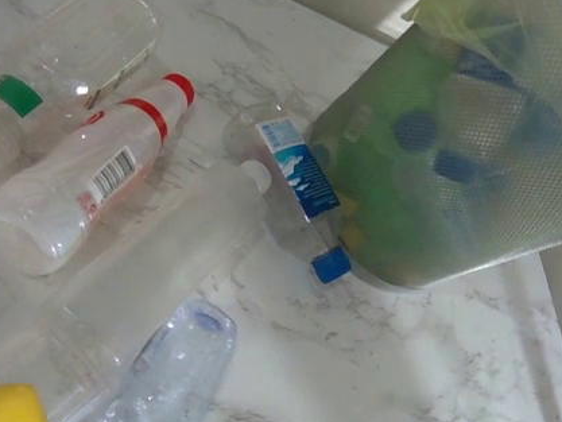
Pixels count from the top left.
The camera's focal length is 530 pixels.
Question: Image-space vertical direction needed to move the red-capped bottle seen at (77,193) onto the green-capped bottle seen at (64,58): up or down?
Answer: up

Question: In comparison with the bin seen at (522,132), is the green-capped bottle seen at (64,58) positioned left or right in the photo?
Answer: left

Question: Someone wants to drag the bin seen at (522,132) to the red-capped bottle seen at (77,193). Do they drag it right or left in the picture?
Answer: left

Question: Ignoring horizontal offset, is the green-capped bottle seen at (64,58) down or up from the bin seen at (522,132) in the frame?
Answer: up

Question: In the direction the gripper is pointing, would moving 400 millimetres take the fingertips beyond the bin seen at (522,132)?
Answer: yes

